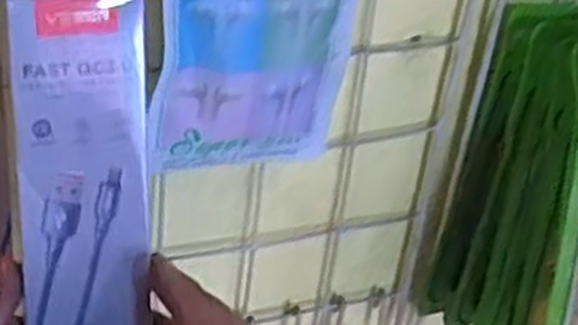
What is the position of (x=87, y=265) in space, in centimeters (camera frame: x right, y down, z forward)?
(-7.8, 4.0, 36.3)

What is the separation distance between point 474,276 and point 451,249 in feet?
0.069

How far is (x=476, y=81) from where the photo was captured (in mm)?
534

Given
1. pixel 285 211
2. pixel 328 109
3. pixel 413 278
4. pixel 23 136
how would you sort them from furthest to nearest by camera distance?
pixel 413 278 → pixel 285 211 → pixel 328 109 → pixel 23 136

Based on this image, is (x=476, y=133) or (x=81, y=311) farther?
(x=476, y=133)

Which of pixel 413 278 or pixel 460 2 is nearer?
pixel 460 2

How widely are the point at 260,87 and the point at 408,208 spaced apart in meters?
0.161

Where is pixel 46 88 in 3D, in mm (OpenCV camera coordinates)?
(-88, -27, 339)

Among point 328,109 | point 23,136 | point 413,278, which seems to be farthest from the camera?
point 413,278

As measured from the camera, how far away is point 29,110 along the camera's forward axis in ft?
1.109

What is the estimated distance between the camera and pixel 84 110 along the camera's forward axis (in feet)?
1.136

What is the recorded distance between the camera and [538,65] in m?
0.497

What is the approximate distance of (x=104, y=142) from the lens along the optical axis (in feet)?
1.160

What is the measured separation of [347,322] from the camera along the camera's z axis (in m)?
0.603

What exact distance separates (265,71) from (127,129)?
4.39 inches

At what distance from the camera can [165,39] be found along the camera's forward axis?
0.420m

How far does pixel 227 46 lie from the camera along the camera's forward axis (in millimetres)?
434

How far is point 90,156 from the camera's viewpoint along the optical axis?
1.156ft

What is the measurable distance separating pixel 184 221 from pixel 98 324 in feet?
0.432

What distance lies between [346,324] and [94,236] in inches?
10.78

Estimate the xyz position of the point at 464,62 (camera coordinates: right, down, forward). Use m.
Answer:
(0.098, -0.056, 0.531)

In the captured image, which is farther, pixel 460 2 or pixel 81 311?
pixel 460 2

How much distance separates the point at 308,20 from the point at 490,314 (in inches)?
8.87
